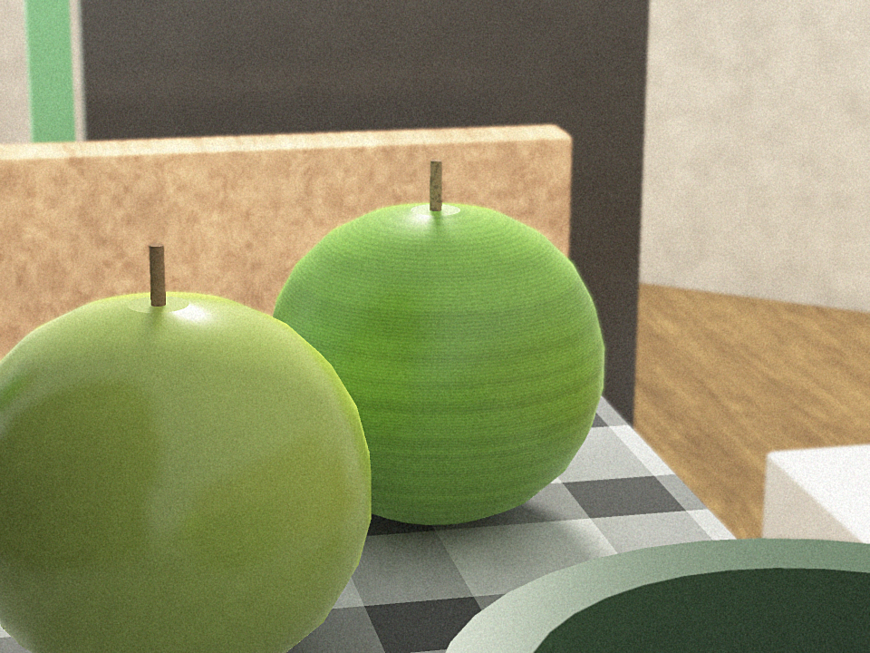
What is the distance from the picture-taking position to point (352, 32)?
1767mm

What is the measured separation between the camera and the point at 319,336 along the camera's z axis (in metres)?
0.384

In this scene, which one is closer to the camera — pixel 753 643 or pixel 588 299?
pixel 753 643

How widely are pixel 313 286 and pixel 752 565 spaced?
5.61 inches

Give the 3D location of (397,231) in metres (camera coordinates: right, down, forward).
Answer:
(-0.007, -0.019, 0.391)

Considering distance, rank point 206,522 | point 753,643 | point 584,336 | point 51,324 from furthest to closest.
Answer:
point 584,336 → point 51,324 → point 206,522 → point 753,643

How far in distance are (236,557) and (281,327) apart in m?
0.044

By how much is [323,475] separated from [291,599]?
0.067 ft

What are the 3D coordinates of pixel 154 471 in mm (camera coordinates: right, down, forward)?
(-43, 22, 305)

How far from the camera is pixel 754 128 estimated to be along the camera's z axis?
386.5cm

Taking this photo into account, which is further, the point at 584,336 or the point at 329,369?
the point at 584,336

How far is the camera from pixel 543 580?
10.47 inches

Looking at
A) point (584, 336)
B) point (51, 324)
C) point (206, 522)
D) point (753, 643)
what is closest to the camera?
point (753, 643)

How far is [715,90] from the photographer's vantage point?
3.880m

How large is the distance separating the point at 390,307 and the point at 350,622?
0.060 meters

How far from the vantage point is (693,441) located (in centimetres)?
314.9

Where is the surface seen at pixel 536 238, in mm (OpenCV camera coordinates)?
(20, -18, 400)

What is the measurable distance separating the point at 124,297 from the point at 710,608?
0.394ft

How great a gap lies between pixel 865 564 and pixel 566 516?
0.147 meters

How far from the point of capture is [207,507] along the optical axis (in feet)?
1.005

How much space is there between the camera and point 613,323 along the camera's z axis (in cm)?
190.1

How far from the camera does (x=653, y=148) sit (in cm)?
396.7

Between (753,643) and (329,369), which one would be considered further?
(329,369)
